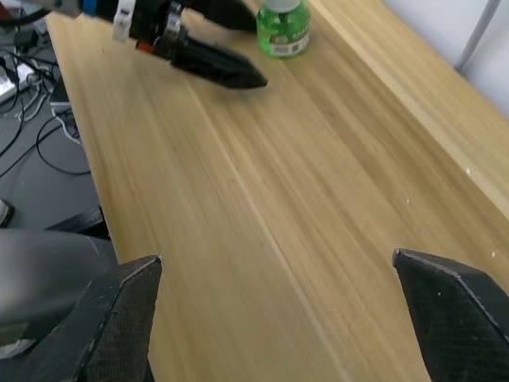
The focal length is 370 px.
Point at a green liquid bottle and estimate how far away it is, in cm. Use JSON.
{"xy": [282, 19], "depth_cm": 29.5}
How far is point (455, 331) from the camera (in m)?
0.074
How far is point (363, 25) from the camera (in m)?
0.333
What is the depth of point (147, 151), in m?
0.289
